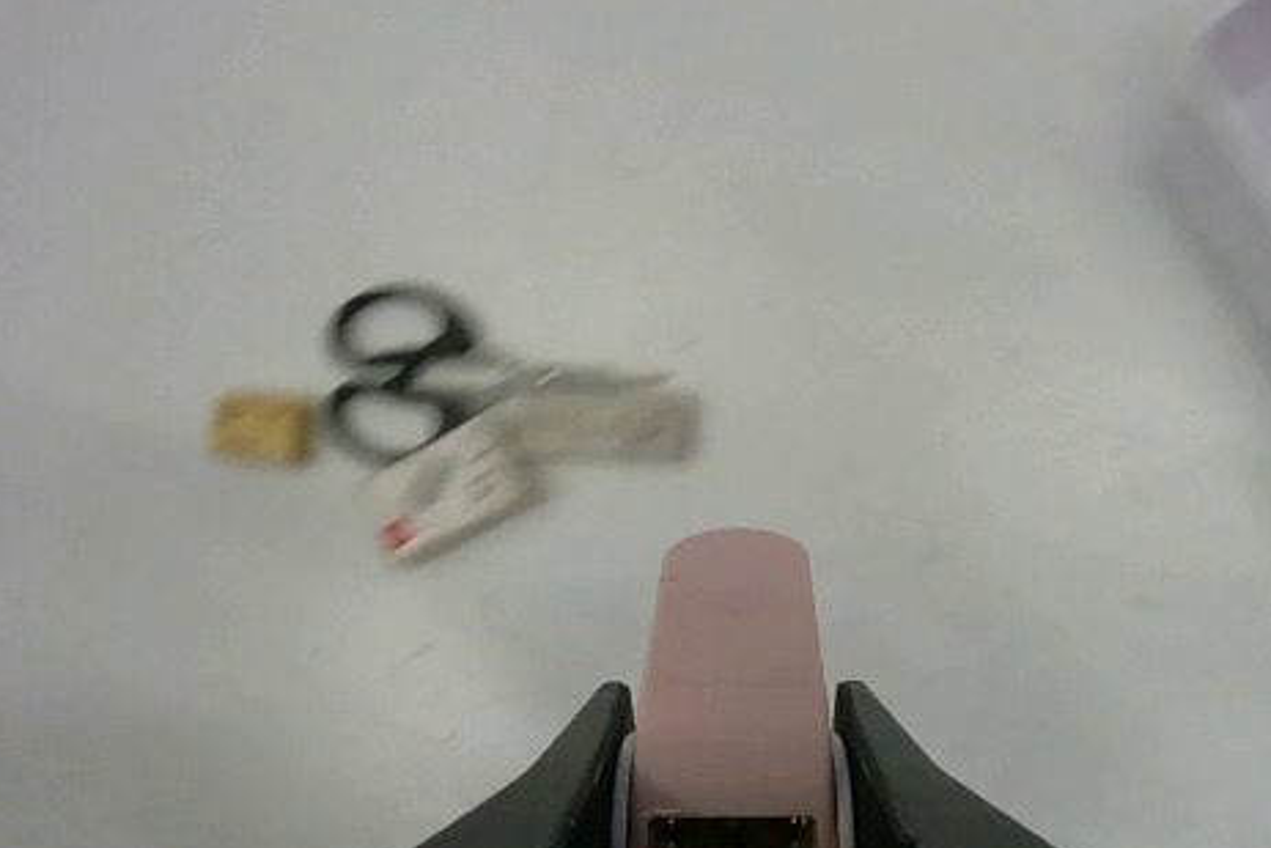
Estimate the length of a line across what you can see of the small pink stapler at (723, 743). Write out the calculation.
True size ≈ 2.2 cm
Edge pixels: (627, 743), (835, 743)
Size in the image = 835 - 627 = 208 px
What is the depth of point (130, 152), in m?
0.385
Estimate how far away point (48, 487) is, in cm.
39.5
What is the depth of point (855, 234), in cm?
32.9
